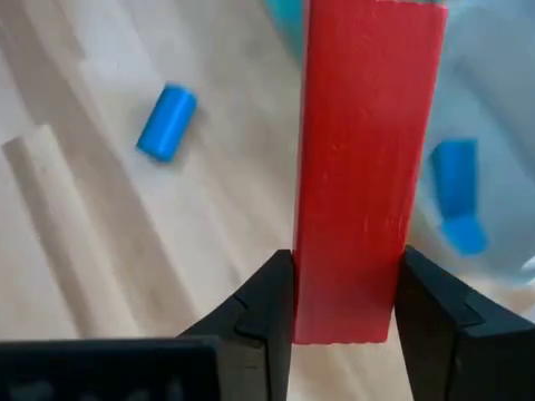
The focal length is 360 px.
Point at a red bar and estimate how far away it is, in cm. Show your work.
Location: (366, 167)
Edge pixels: (301, 169), (417, 175)
Apparent size = √((417 - 301)² + (175 - 169)²) = 116 px
Actual size ≈ 2.8 cm
Depth = focal length · actual size / apparent size = 360 · 2.8 / 116 = 8.7 cm
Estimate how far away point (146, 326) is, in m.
0.285
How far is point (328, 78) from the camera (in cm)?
7.9
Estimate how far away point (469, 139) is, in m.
0.306
